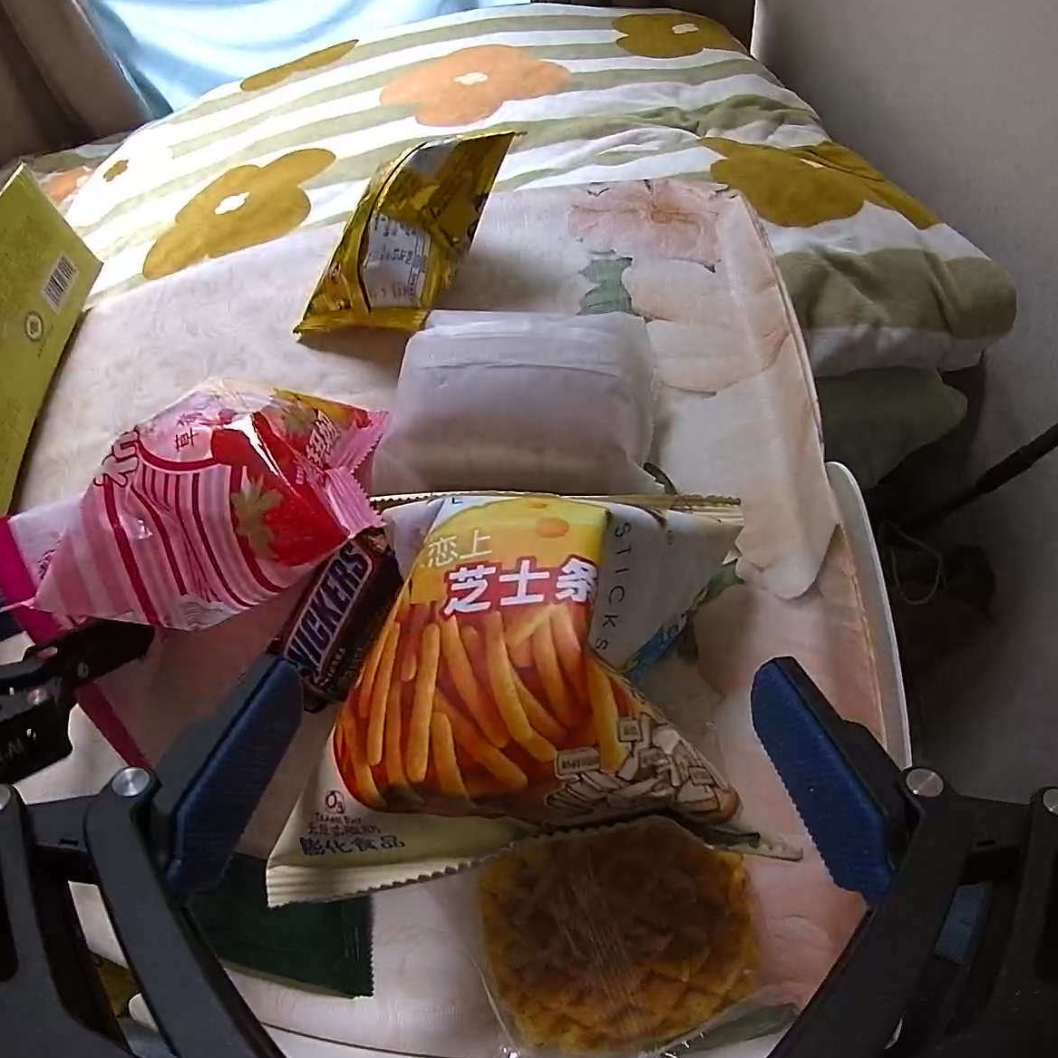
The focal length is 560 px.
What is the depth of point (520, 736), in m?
0.090
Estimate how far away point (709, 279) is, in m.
0.228
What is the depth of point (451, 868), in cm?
9.3
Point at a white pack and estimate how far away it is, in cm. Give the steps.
Pixel: (522, 397)
Edges: (393, 402), (656, 402)
Apparent size = 656 − 393 = 263 px
True size ≈ 9.1 cm
Depth = focal length × true size ÷ apparent size = 560 × 9.1 ÷ 263 = 19.4 cm
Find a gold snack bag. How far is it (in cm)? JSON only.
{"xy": [413, 234], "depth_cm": 20.7}
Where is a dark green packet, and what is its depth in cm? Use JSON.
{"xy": [305, 932], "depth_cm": 14.1}
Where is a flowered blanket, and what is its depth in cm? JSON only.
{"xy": [468, 89], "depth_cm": 64.5}
